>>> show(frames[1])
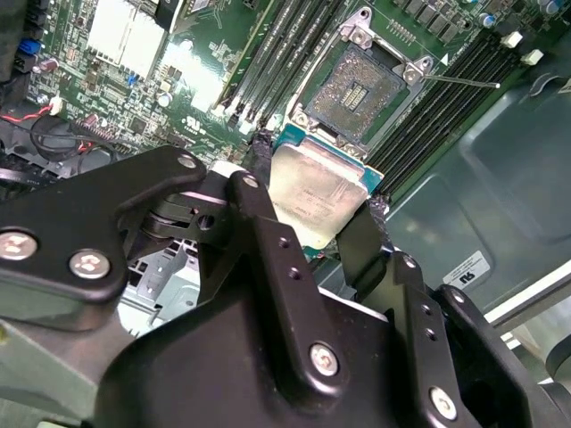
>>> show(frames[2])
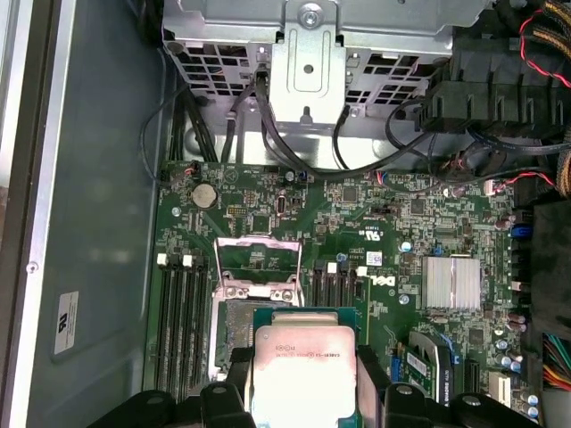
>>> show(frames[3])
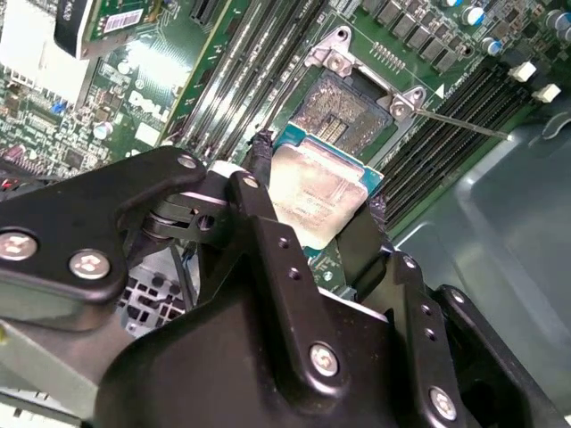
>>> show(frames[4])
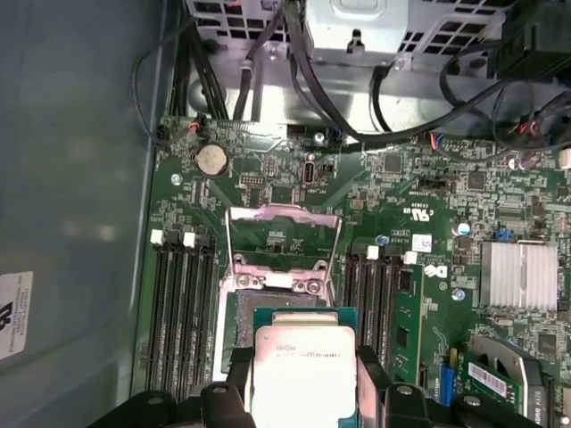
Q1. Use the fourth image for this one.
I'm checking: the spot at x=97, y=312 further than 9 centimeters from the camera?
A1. yes

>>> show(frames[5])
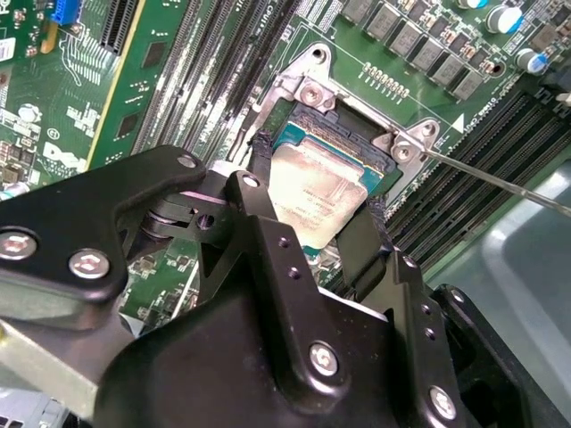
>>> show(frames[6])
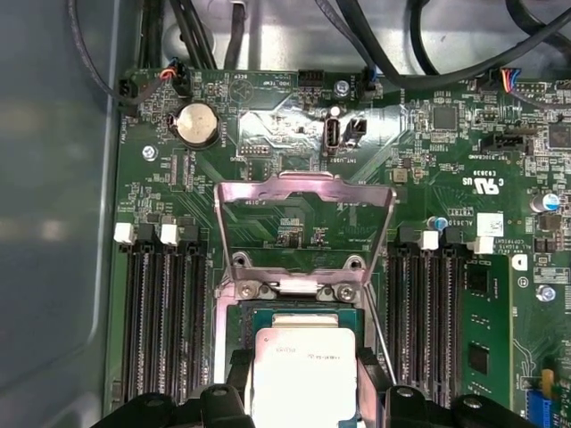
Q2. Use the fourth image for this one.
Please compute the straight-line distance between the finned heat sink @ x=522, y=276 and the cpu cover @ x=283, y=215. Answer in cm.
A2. 15.9 centimeters

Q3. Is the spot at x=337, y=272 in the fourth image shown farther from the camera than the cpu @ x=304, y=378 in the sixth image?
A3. yes

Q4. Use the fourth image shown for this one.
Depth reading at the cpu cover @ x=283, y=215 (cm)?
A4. 23.9 centimeters

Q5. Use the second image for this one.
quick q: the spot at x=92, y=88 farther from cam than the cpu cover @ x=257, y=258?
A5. no

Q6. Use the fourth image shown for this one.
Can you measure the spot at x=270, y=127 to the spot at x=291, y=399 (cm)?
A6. 16.9 centimeters

